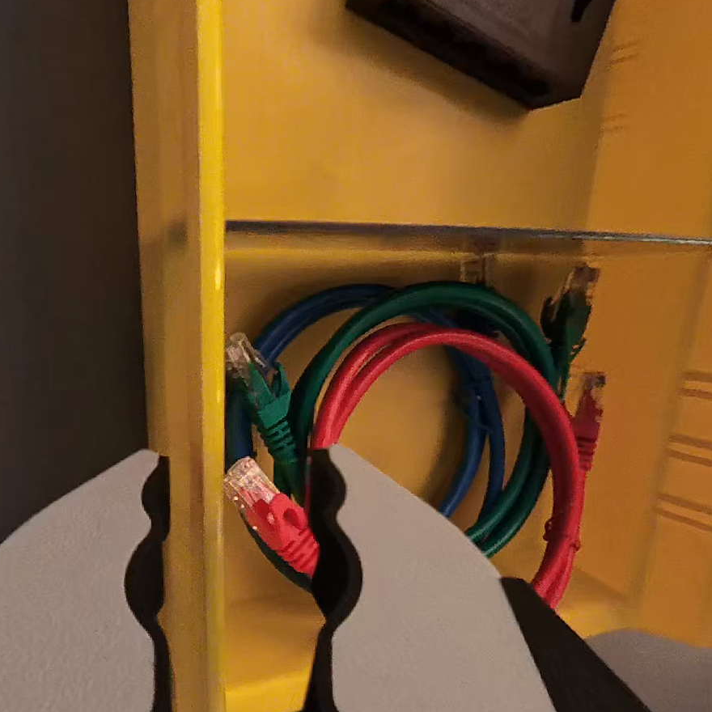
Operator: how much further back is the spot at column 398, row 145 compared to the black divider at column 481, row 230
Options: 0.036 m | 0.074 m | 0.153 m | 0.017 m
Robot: 0.036 m
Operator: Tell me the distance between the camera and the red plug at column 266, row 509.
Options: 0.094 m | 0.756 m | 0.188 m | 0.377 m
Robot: 0.188 m
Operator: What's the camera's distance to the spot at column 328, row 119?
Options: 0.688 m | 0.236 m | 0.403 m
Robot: 0.236 m
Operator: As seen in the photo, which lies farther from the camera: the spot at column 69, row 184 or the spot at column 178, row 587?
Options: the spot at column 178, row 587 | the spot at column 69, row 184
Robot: the spot at column 69, row 184
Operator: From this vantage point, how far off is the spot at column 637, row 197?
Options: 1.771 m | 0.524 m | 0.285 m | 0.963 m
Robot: 0.285 m
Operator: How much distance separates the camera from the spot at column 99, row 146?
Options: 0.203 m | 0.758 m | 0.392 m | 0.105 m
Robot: 0.203 m
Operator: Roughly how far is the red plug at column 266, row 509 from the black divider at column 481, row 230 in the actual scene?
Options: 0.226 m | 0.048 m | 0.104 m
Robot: 0.104 m
